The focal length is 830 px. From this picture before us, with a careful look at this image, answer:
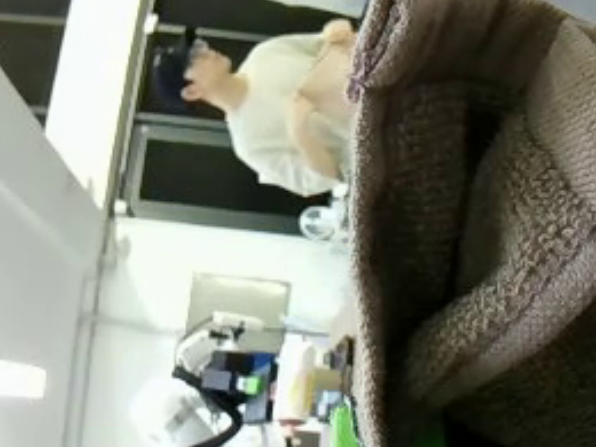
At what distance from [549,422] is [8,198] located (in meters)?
4.09

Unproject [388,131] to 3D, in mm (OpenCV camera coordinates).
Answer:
(12, -12, 112)

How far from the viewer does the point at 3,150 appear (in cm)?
387.5

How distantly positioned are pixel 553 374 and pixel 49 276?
15.473 ft

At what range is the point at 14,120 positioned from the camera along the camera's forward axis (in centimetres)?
396.4

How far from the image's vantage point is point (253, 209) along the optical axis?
5.71 metres

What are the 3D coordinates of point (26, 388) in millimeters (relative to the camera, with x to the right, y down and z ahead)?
(-1462, 884, 4303)

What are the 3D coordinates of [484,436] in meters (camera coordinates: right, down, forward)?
(0.029, 0.033, 0.126)

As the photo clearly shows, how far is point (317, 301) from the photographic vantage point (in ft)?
18.73

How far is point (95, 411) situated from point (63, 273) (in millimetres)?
1131

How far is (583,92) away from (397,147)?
2.6 cm

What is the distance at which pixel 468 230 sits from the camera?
0.381ft

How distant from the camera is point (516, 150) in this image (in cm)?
11.2

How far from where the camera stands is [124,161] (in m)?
5.67

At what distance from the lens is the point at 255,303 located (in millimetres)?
5685

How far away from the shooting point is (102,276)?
5.63 metres

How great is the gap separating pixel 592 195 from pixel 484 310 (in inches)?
0.82
